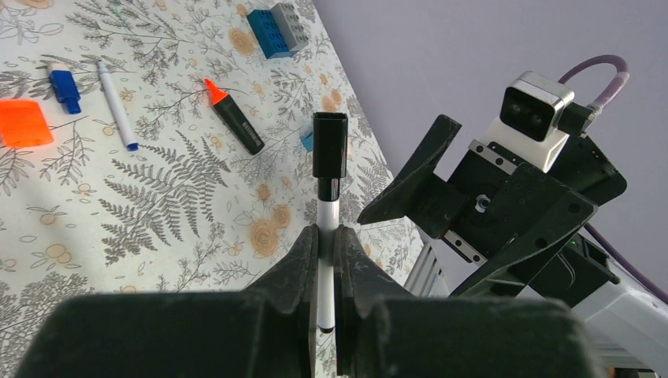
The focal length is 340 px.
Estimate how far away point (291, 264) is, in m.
0.10
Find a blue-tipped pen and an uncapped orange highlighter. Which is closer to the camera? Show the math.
Blue-tipped pen: pixel (114, 98), depth ≈ 29.8 cm
Uncapped orange highlighter: pixel (237, 121), depth ≈ 39.4 cm
Compare the depths: 29.8 < 39.4
Answer: blue-tipped pen
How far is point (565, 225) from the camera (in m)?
0.23
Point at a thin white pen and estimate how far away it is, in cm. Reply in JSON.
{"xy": [326, 206], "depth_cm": 13.5}
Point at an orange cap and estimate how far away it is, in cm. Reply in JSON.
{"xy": [24, 121], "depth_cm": 24.0}
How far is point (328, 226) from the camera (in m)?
0.14
